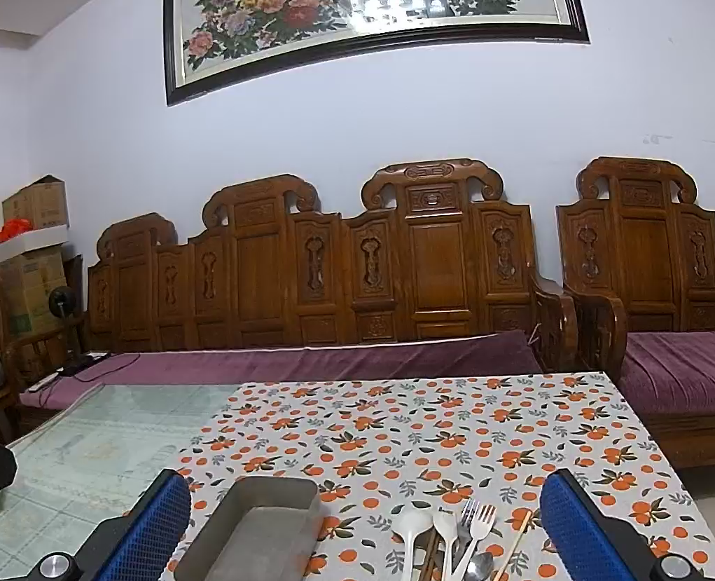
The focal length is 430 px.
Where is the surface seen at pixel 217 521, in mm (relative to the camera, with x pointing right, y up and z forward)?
(-177, -280, 459)

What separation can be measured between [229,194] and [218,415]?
45.45 inches

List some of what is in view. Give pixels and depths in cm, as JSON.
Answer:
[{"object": "empty metal tin", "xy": [253, 552], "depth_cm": 44.5}]

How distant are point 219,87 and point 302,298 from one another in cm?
102.0

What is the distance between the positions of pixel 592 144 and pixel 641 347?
2.550ft

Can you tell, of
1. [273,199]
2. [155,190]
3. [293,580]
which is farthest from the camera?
[155,190]

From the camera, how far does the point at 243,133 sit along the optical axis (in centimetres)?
172.3

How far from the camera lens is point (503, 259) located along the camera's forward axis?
1.487 meters

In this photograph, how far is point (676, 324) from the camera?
128.7cm

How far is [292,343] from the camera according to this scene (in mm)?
1672

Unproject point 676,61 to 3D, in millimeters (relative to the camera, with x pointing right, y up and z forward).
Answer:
(1280, 1015, 1227)

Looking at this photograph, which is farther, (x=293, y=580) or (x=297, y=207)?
(x=297, y=207)

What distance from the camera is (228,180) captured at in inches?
69.97

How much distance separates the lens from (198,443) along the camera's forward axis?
73.5cm

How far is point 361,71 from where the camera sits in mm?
1566

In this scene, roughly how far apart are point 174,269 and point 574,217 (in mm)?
1676

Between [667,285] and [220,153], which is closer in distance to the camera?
[667,285]

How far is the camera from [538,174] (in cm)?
147.7
